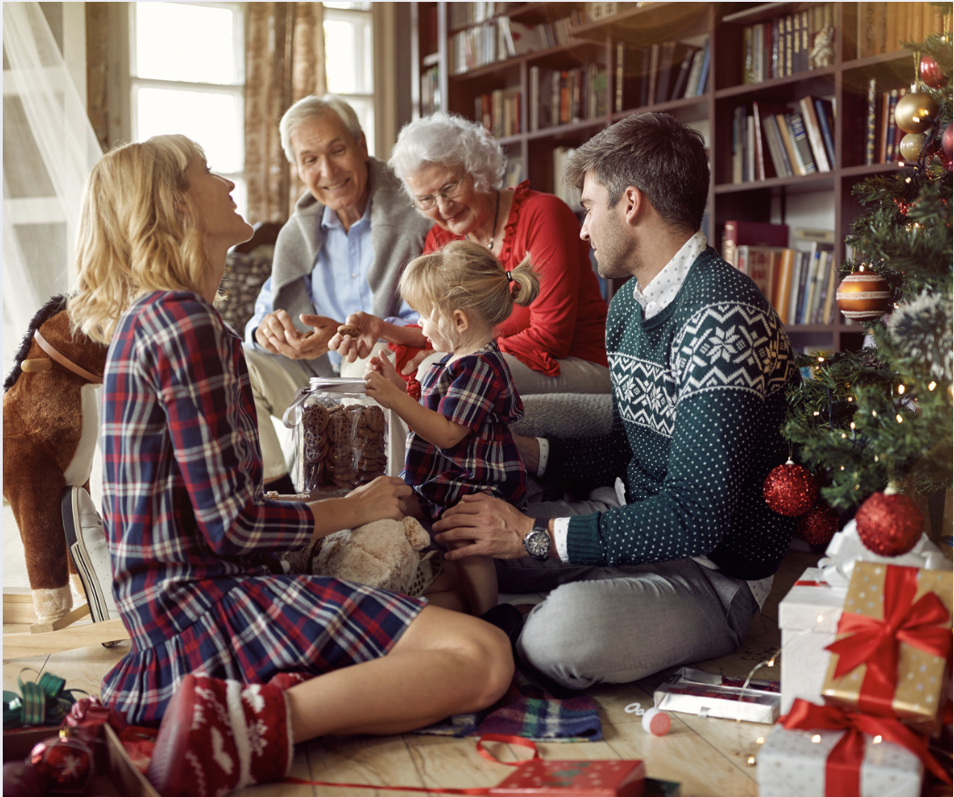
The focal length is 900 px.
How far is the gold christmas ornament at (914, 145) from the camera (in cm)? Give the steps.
Endpoints: (912, 132), (912, 162)
Real span ≈ 4.8 cm
Apparent span = 162 - 132 = 30 px
Depth = focal length × real span / apparent span = 900 × 4.8 / 30 = 144.0 cm
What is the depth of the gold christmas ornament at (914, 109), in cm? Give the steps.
Endpoints: (894, 111), (938, 111)
Real span ≈ 6.8 cm
Apparent span = 938 - 894 = 44 px
Depth = focal length × real span / apparent span = 900 × 6.8 / 44 = 139.1 cm
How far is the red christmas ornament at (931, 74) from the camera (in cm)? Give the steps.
Endpoints: (921, 58), (941, 87)
Real span ≈ 5.5 cm
Apparent span = √((941 - 921)² + (87 - 58)²) = 35 px
Depth = focal length × real span / apparent span = 900 × 5.5 / 35 = 141.4 cm
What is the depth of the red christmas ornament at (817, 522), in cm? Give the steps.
Endpoints: (832, 508), (803, 540)
Real span ≈ 7.4 cm
Apparent span = √((832 - 803)² + (540 - 508)²) = 43 px
Depth = focal length × real span / apparent span = 900 × 7.4 / 43 = 154.9 cm
